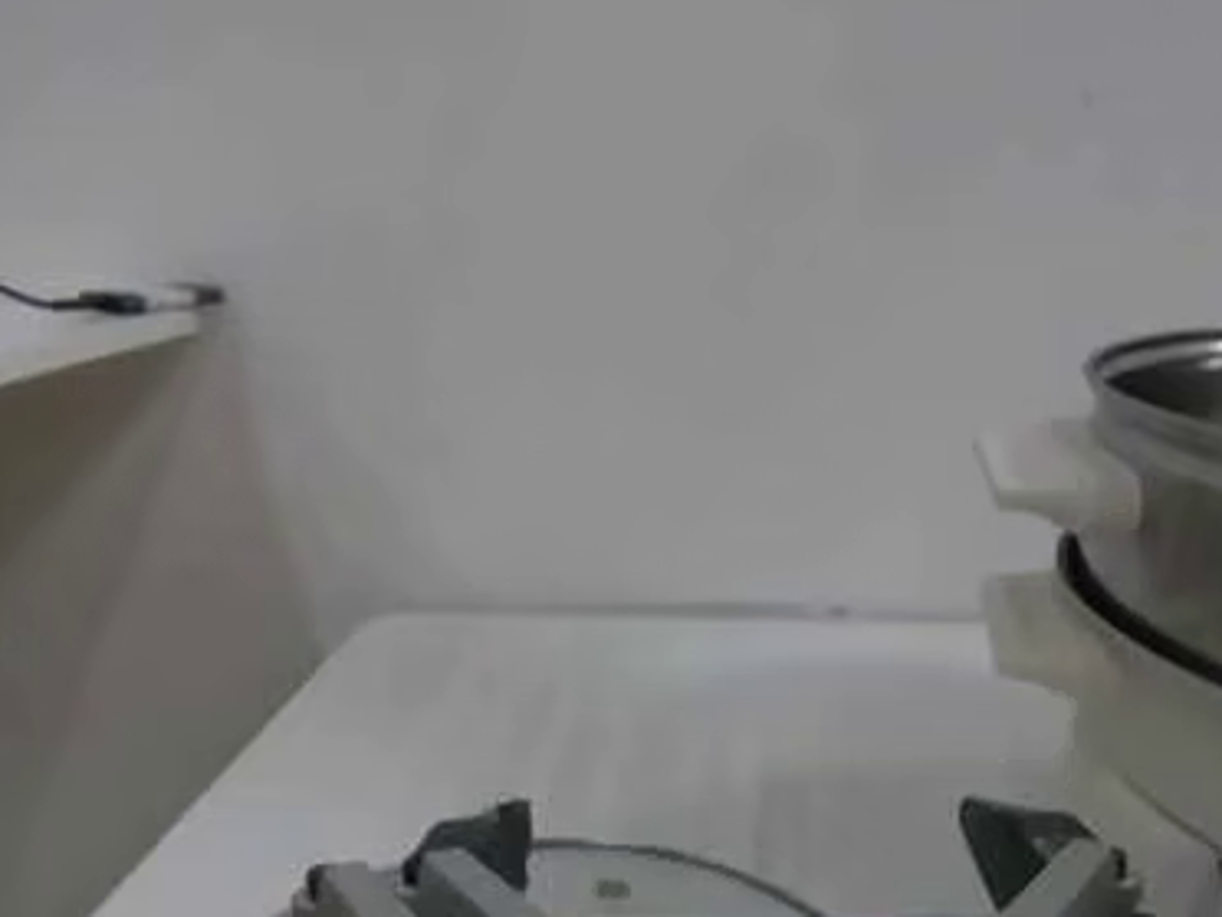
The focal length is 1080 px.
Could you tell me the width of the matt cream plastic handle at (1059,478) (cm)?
4.6

